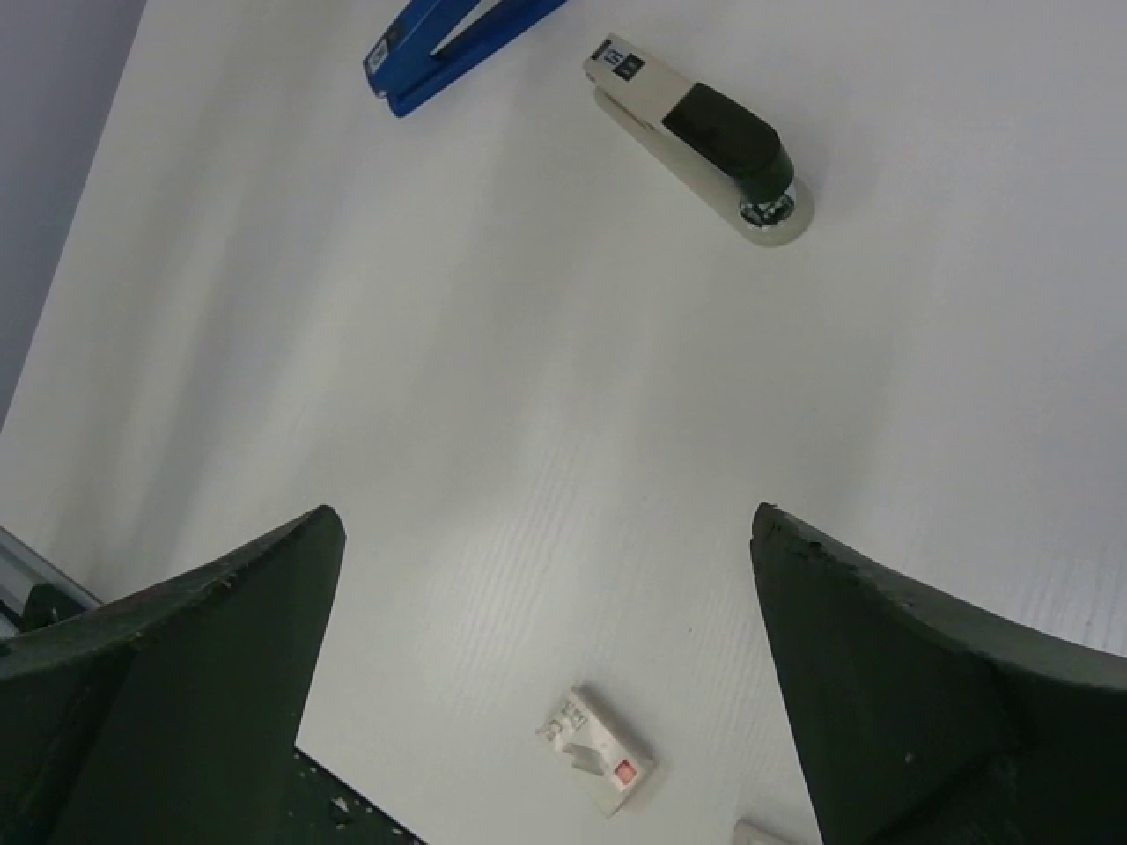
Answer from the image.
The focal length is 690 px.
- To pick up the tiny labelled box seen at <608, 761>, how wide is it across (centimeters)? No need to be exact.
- The physical width of the tiny labelled box seen at <608, 761> comes out to 3 centimeters.
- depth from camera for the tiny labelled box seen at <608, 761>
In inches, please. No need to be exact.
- The estimated depth of the tiny labelled box seen at <608, 761> from the camera is 13 inches.
